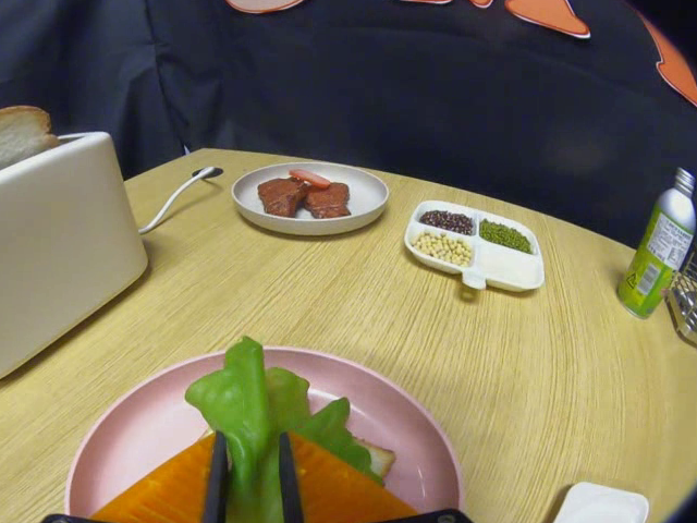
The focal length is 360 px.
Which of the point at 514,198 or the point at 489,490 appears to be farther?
the point at 514,198

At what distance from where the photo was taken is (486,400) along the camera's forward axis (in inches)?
8.84

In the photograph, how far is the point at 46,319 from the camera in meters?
0.20

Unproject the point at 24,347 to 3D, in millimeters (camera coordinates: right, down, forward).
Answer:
(-243, 72, 182)

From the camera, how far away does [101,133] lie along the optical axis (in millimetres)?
214

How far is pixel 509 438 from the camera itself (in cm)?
19.7

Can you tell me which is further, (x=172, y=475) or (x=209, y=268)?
(x=209, y=268)

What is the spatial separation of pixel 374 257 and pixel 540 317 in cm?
18.3

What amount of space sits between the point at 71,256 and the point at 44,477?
19.0 centimetres

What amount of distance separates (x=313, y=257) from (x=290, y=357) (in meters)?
0.17

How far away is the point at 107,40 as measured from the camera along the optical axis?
64.3 cm

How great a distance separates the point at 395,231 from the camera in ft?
1.37

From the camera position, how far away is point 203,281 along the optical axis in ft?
1.04

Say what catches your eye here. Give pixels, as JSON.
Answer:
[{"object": "leafy greens", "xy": [254, 400]}]

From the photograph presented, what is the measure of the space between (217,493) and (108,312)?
257 millimetres

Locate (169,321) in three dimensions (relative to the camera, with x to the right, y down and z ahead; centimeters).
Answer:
(-14.7, 5.7, 26.4)

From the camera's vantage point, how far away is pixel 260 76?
2.516 feet

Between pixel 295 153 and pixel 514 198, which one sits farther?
pixel 295 153
